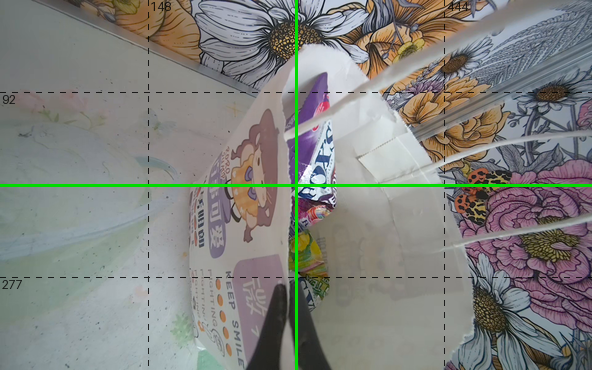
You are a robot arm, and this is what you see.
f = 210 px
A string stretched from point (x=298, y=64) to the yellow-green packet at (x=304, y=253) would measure 0.19 m.
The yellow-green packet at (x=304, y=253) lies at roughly 0.25 m from the camera.
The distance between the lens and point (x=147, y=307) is 0.25 m.
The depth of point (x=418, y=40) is 0.43 m.
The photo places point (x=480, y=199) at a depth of 0.60 m.
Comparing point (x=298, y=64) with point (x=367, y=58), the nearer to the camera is point (x=298, y=64).
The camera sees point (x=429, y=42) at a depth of 0.44 m.
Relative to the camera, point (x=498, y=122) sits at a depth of 0.59 m.
